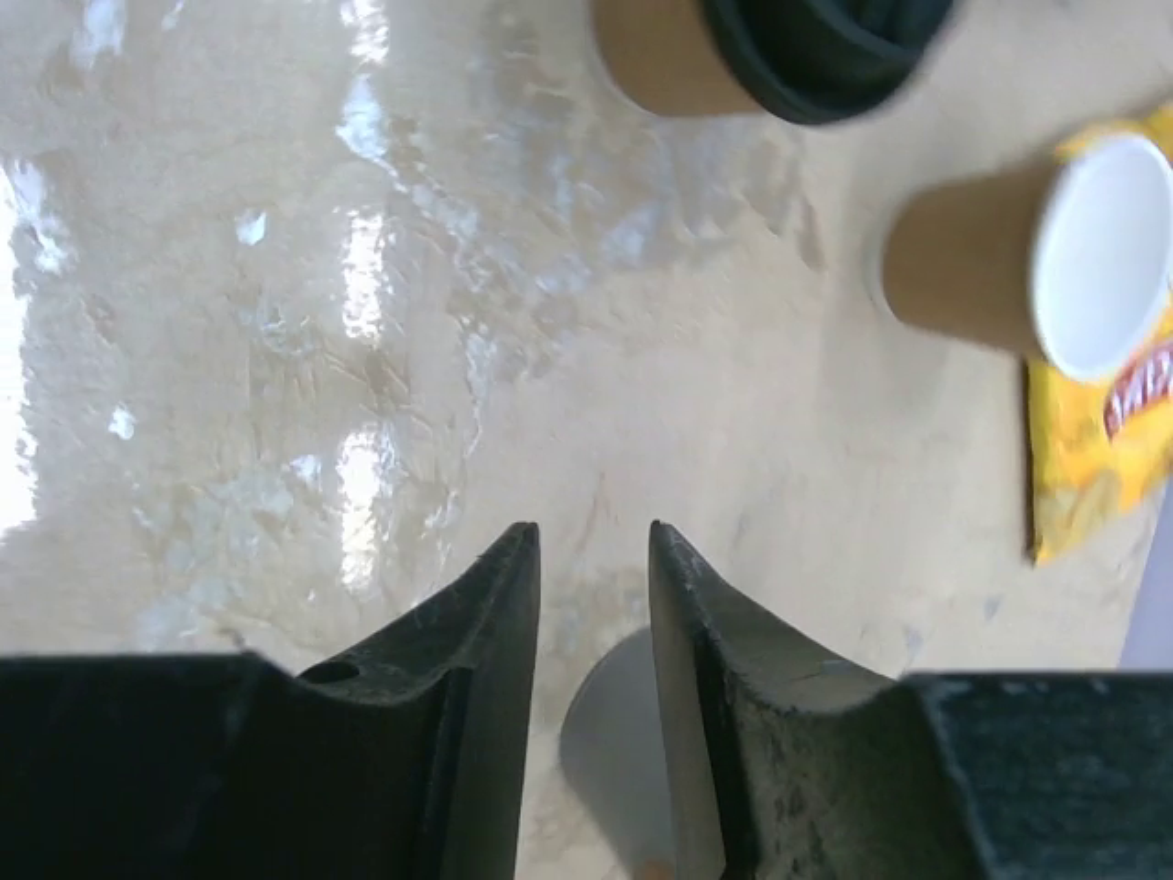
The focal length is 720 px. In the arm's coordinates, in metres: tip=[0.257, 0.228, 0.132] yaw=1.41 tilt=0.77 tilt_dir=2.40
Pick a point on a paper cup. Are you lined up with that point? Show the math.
Paper cup: pixel (1036, 261)
Spot straight below the gripper: (430, 422)
Offset right in the picture: about 0.190 m
Offset up in the picture: about 0.056 m
Picture right, in the arm's axes = (cos(yaw), sin(yaw)) = (cos(1.41), sin(1.41)) = (0.160, 0.987)
Picture up, in the arm's axes = (-sin(yaw), cos(yaw)) = (-0.987, 0.160)
Move = offset right * picture right + offset up * picture up = 0.190 * (0.160, 0.987) + 0.056 * (-0.987, 0.160) = (-0.025, 0.196) m
Goal = tip + move = (0.257, 0.228) + (-0.025, 0.196) = (0.232, 0.424) m
Length of the move = sqrt((-0.025)^2 + 0.196^2) = 0.198 m
Lined up (within 0.02 m)? 0.198 >= 0.02, so no
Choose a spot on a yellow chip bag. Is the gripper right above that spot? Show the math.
Yellow chip bag: pixel (1102, 439)
Spot straight below the gripper: (430, 422)
Offset right in the picture: about 0.384 m
Offset up in the picture: about -0.044 m
Picture right, in the arm's axes = (cos(yaw), sin(yaw)) = (cos(1.41), sin(1.41)) = (0.160, 0.987)
Picture up, in the arm's axes = (-sin(yaw), cos(yaw)) = (-0.987, 0.160)
Move = offset right * picture right + offset up * picture up = 0.384 * (0.160, 0.987) + (-0.044) * (-0.987, 0.160) = (0.105, 0.372) m
Goal = tip + move = (0.257, 0.228) + (0.105, 0.372) = (0.362, 0.600) m
Length of the move = sqrt(0.105^2 + 0.372^2) = 0.387 m
Lined up (within 0.02 m)? 0.387 >= 0.02, so no
